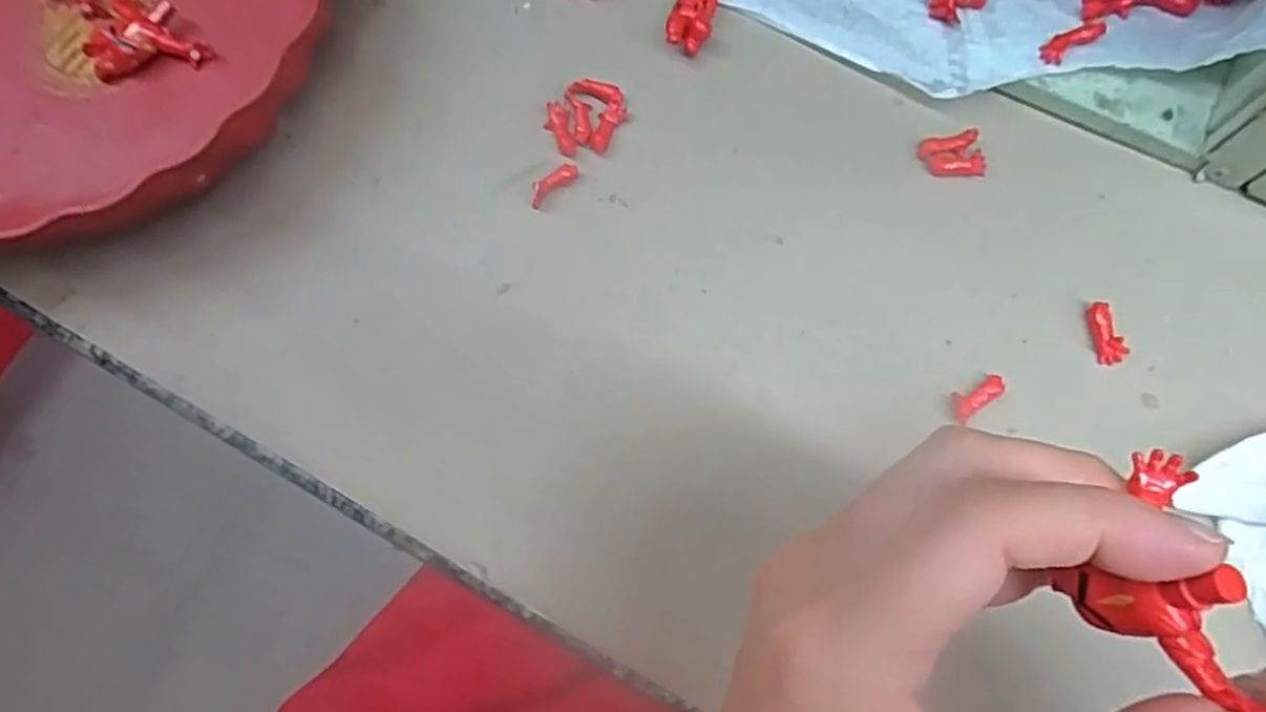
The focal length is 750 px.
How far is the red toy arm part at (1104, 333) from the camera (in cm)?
28.1
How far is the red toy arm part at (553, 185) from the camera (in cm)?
30.2
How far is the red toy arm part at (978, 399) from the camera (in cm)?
27.6
